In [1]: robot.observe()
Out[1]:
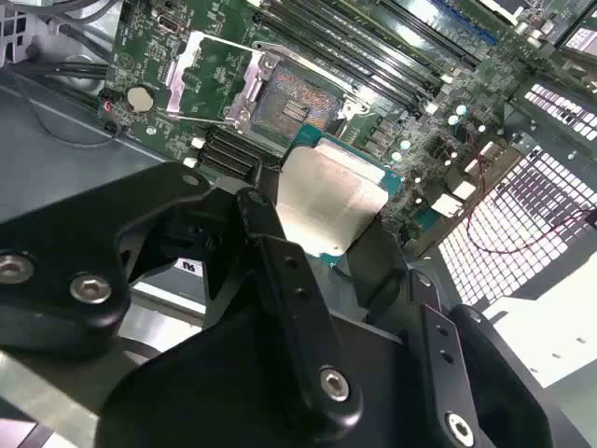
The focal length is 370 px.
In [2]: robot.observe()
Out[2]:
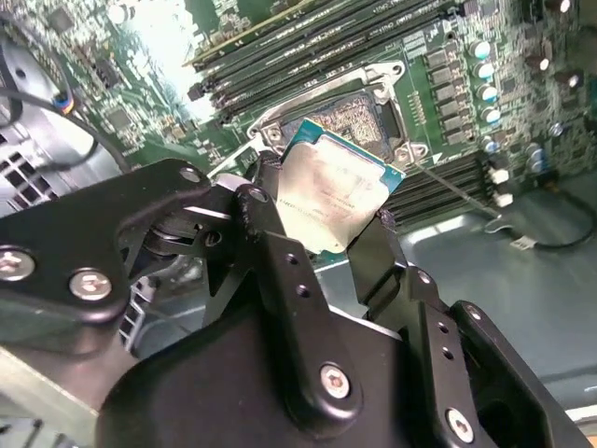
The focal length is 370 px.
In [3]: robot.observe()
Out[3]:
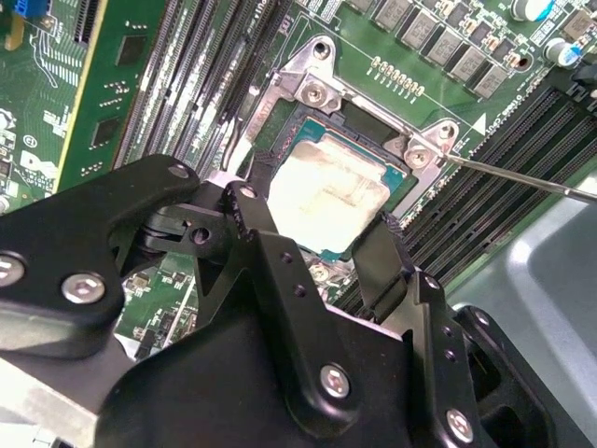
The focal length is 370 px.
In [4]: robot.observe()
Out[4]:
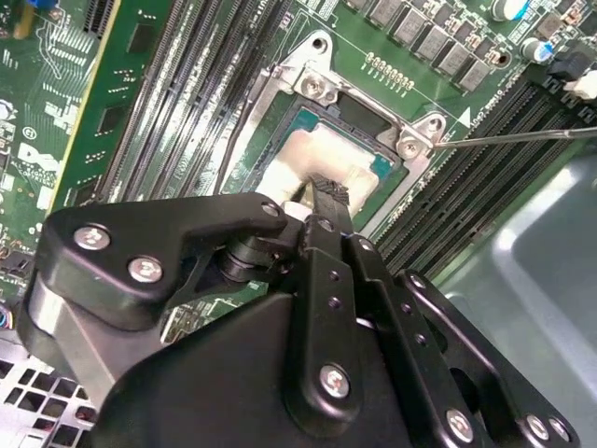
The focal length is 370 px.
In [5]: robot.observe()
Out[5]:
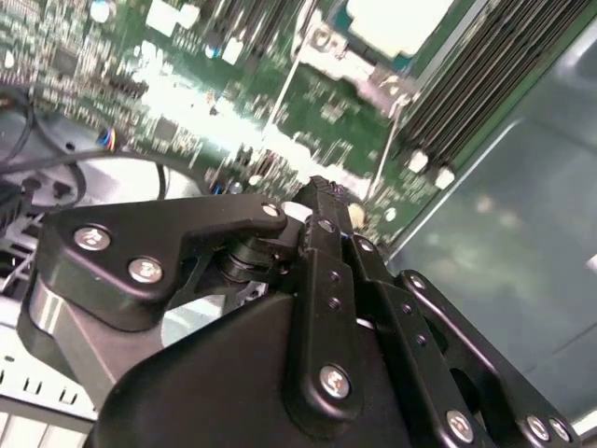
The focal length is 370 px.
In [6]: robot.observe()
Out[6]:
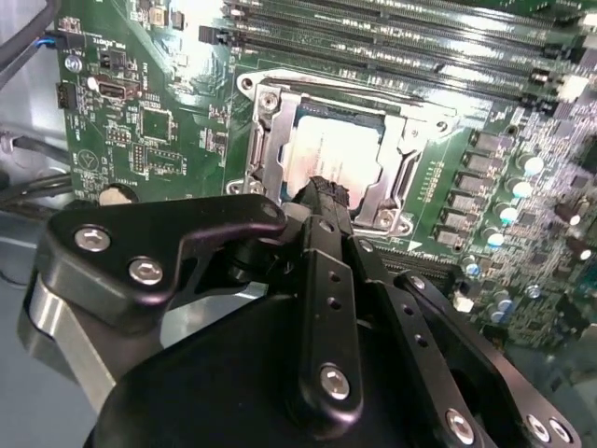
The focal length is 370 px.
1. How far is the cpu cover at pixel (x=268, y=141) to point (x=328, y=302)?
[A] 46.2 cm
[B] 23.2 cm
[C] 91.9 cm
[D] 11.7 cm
D
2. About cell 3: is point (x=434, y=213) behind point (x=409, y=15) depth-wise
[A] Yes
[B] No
A
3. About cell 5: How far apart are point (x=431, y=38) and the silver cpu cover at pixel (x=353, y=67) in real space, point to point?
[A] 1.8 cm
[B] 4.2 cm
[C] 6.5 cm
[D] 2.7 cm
B
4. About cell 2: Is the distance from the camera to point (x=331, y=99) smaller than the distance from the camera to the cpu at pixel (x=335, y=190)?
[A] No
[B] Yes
A
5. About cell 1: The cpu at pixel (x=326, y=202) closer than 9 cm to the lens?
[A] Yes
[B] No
B
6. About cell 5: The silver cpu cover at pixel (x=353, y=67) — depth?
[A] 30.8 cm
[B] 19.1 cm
B
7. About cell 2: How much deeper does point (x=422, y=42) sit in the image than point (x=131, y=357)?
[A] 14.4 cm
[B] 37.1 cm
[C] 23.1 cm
A
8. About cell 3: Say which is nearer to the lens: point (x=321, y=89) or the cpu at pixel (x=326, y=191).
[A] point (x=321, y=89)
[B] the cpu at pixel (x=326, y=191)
A
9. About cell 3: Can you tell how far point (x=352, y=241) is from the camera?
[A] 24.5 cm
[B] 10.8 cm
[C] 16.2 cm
C
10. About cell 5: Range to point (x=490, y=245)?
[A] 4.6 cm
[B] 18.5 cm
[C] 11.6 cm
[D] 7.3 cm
B
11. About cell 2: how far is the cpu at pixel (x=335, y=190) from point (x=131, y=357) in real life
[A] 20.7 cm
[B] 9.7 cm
B
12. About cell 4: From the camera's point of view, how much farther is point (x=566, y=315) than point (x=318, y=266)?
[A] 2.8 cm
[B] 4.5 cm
B
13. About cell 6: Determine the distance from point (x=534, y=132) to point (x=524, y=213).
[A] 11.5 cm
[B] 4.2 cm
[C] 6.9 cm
B
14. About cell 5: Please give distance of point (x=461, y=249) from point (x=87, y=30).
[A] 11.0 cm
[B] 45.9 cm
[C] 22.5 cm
C
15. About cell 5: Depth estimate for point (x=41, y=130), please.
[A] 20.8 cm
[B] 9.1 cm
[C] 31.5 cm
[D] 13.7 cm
A
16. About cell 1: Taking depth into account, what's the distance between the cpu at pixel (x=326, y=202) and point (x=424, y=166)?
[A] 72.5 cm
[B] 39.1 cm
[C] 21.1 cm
C
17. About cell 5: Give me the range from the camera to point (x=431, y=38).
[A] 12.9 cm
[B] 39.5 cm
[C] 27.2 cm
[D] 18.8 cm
D
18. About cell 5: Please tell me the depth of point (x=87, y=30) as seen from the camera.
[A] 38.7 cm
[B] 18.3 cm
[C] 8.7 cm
B
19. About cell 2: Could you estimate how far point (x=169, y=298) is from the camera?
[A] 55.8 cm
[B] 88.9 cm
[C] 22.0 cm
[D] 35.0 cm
D
